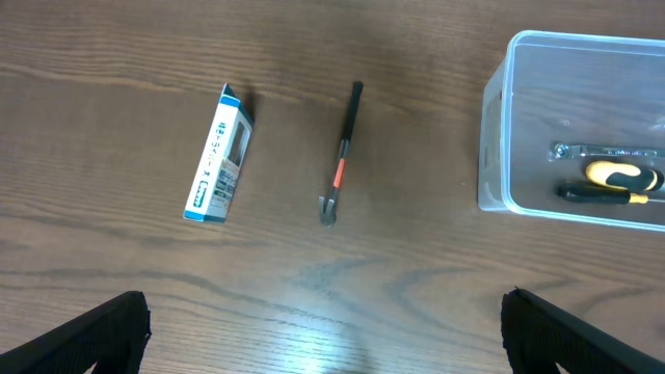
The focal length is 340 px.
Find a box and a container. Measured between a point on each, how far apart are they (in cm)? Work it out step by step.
Box: at (220, 164), depth ≈ 34.8 cm
Container: at (576, 86), depth ≈ 42.2 cm
Difference across the image ≈ 43.5 cm
Depth difference = 42.2 − 34.8 = 7.4 cm
Straight-line distance = √(difference across the image² + depth difference²) = √(43.5² + 7.4²) = 44.1 cm
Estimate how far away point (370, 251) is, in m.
0.401
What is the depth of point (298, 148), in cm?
42.5
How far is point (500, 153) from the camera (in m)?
0.322
